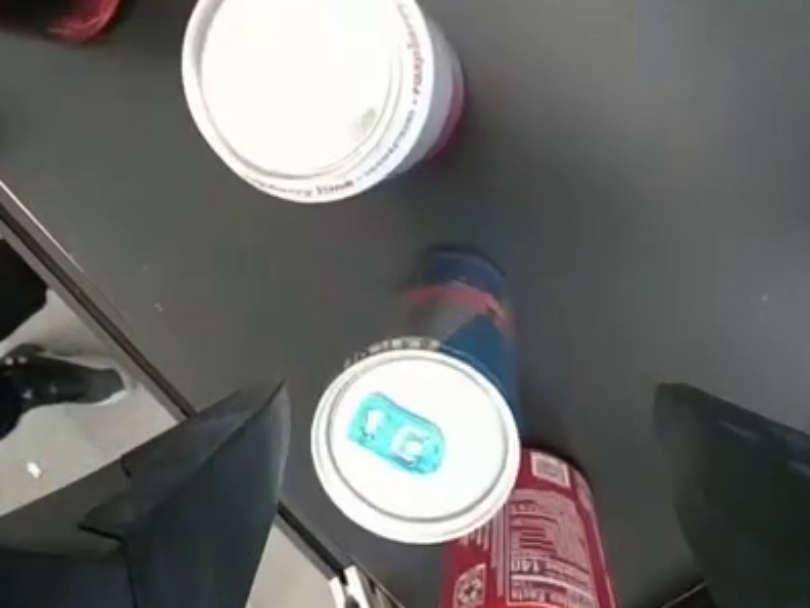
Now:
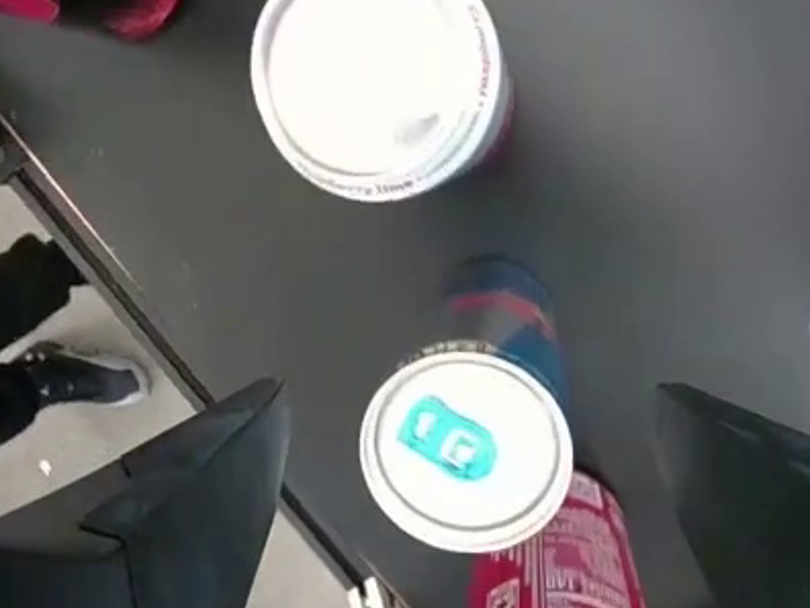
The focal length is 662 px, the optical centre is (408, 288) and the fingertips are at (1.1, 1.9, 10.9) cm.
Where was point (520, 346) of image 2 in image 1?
[468, 341]
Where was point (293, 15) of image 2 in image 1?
[223, 18]
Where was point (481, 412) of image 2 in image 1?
[429, 408]
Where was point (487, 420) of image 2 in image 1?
[436, 416]
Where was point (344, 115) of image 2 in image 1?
[279, 118]
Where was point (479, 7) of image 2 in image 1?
[410, 4]
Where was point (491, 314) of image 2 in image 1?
[442, 308]
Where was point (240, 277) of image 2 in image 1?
[199, 278]
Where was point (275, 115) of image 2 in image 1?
[209, 119]
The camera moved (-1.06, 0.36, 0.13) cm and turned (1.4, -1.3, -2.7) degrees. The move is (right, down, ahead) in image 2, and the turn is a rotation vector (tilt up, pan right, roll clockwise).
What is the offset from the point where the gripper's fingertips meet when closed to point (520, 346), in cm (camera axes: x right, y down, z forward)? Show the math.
Match in image 1: (468, 341)
Lens distortion: small
With the camera's turn undone = (468, 341) rotated by (-1.4, 1.3, 2.7) degrees = (480, 361)
Disparity in x = 480 − 520 = -40 px
Pixels from centre = 480 − 408 = 72 px
Depth = (focal length × move right − pixels from centre × move ahead) / disparity = (662 × (-1.06) − 72 × 0.13) / (-40) = (-701.72 − 9.36) / (-40) = -711.08 / (-40) = 17.8 cm
Right of the camera = (x − centre x) × depth / focal length = (520 − 408) × 17.8 / 662 = 3.0 cm
Down from the camera = (y − centre y) × depth / focal length = (346 − 288) × 17.8 / 662 = 1.6 cm
From the fingertips = (right, down, depth) − fingertips = (3.0, 1.6, 17.8) − (1.1, 1.9, 10.9) = (1.9, -0.3, 6.9) cm
Between the fingers? no
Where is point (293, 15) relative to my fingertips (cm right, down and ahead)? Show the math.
Match in image 1: (223, 18)
Lens distortion: small
With the camera's turn undone = (223, 18) rotated by (-1.4, 1.3, 2.7) degrees = (253, 30)
Disparity in x = 253 − 293 = -40 px
Pixels from centre = 253 − 408 = -155 px
Depth = (focal length × move right − pixels from centre × move ahead) / disparity = (662 × (-1.06) − (-155) × 0.13) / (-40) = (-701.72 − (-20.15)) / (-40) = -681.57 / (-40) = 17.0 cm
Right of the camera = (x − centre x) × depth / focal length = (293 − 408) × 17.0 / 662 = -3.0 cm
Down from the camera = (y − centre y) × depth / focal length = (15 − 288) × 17.0 / 662 = -7.0 cm
From the fingertips = (right, down, depth) − fingertips = (-3.0, -7.0, 17.0) − (1.1, 1.9, 10.9) = (-4.1, -8.9, 6.1) cm
Between the fingers? no
